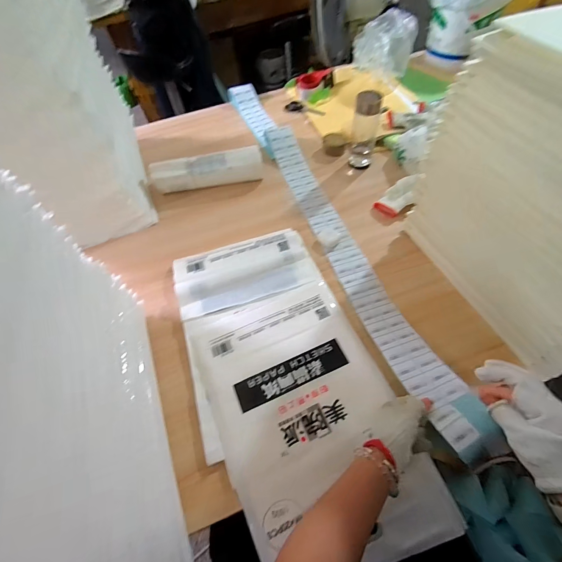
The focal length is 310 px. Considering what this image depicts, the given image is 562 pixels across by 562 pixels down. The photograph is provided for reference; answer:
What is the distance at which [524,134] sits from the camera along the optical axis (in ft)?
1.29

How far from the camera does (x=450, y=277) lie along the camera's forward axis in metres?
0.66

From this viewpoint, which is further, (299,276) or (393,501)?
(299,276)

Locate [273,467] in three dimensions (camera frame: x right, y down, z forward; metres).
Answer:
(-0.012, 0.288, 0.473)

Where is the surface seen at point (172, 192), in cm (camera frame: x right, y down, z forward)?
(-31.2, -25.3, 87.8)

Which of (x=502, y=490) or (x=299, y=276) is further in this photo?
(x=502, y=490)

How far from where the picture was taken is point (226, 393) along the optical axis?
0.53 meters

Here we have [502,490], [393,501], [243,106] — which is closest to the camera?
[393,501]

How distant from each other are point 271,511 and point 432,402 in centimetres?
28.9

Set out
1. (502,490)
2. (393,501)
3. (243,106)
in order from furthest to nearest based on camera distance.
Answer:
(243,106) > (502,490) > (393,501)

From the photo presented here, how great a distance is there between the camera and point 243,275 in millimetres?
665

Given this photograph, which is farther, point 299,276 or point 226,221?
point 226,221

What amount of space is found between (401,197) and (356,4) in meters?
0.87

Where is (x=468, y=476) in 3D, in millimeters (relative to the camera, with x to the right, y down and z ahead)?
(511, 534, 836)

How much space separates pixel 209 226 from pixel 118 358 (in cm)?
47.1

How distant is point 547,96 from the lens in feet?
1.18

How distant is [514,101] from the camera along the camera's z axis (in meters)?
0.40

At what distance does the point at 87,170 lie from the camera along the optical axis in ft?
2.05

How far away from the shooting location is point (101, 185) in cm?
66.6

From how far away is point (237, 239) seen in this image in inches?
32.02

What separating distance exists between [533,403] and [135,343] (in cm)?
56.7

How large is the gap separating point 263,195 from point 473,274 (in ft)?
1.80

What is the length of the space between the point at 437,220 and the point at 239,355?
483mm
